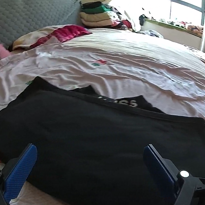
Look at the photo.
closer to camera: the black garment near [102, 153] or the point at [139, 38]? The black garment near [102, 153].
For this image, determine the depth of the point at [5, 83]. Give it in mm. About 364 mm.
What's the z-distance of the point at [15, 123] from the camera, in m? About 0.200 m.
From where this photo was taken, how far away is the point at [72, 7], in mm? About 1378 mm.
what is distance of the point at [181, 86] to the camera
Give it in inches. About 15.6 in.
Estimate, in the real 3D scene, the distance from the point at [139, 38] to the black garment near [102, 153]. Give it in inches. About 48.1 in.
